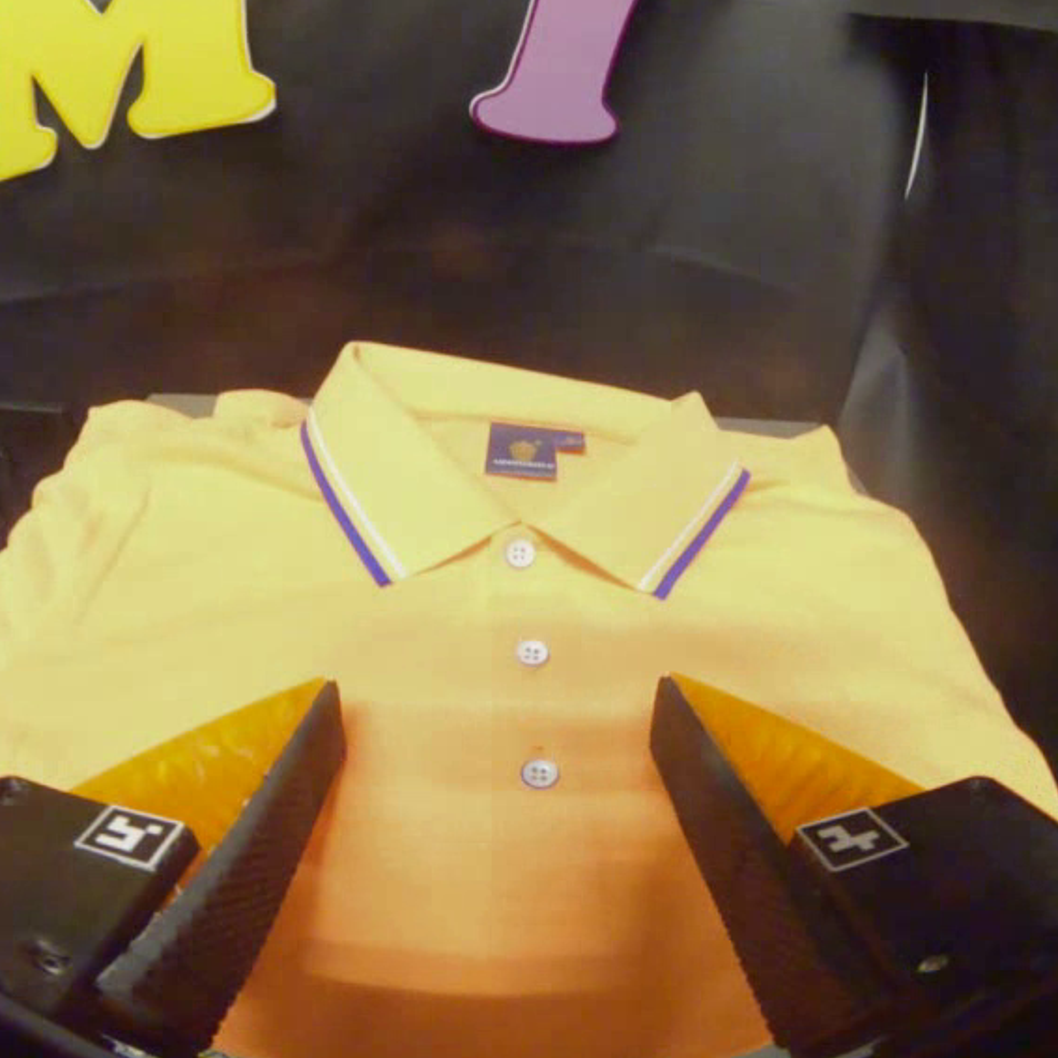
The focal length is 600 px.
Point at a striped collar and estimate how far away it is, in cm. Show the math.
Position in the image: (412, 505)
Edges: (305, 453), (722, 517)
Apparent size = √((722 - 305)² + (517 - 453)²) = 422 px
Physical size ≈ 13.9 cm
Depth = focal length · physical size / apparent size = 600 · 13.9 / 422 = 19.8 cm
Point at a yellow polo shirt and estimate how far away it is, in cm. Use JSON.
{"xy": [279, 543], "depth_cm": 18.4}
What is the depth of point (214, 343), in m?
0.582
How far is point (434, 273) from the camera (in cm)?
55.9
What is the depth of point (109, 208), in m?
0.462
